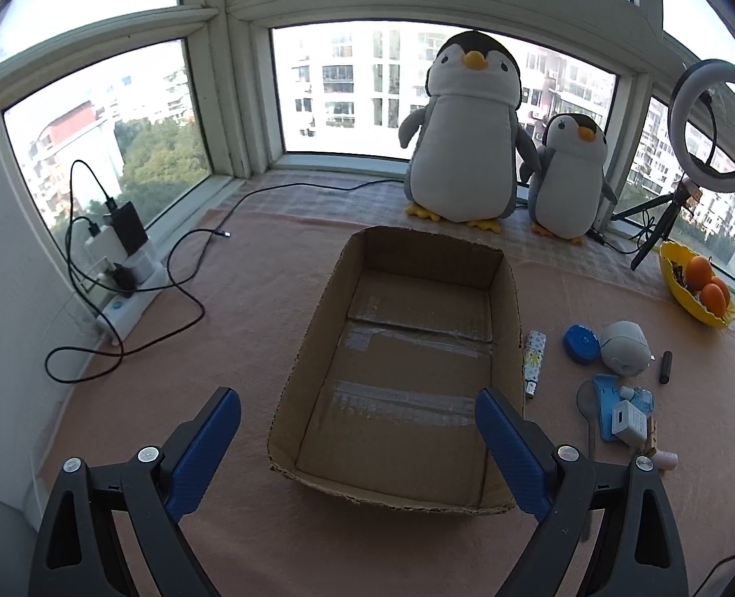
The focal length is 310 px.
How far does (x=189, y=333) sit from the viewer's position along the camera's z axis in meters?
0.31

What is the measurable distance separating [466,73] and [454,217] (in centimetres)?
21.8

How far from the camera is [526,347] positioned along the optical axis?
0.29 meters

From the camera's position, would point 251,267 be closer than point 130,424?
No

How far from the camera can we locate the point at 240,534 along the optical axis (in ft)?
0.57

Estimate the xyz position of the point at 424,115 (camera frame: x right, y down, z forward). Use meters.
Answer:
(0.087, -0.274, 0.396)

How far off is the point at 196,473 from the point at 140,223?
1.283ft

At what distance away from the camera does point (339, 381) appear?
0.886 feet

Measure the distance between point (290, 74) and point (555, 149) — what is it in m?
0.49

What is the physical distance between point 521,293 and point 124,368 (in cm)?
49.2

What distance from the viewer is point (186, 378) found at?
0.882 ft

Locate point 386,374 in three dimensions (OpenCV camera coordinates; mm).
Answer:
(17, 69, 276)

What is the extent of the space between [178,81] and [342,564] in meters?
0.69

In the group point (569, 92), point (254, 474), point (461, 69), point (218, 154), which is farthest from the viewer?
point (218, 154)

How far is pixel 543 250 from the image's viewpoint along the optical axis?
1.371 feet

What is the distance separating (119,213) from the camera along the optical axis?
0.937ft

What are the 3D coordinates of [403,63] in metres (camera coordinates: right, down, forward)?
(0.066, -0.408, 0.417)

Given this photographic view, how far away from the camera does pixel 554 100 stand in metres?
0.37

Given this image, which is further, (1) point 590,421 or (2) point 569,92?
(2) point 569,92

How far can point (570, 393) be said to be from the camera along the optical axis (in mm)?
257

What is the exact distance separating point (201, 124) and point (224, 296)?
383 millimetres

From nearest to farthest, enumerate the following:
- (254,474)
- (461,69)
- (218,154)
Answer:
(254,474) → (461,69) → (218,154)
